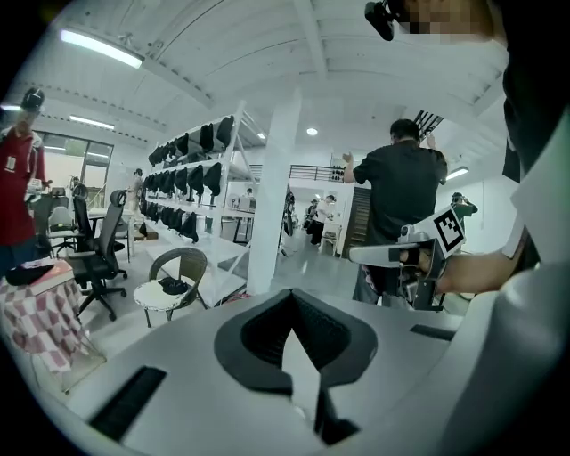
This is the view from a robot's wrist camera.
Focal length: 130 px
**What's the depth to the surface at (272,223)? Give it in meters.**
1.423 m from the camera.

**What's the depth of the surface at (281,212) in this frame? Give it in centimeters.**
It's about 150.1 cm away.

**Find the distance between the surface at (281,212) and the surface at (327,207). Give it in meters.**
My estimate is 2.458 m.

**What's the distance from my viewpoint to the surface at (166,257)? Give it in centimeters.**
Looks like 92.8 cm.

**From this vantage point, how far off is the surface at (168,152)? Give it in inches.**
48.2 in or so.

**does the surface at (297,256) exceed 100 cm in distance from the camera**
Yes.

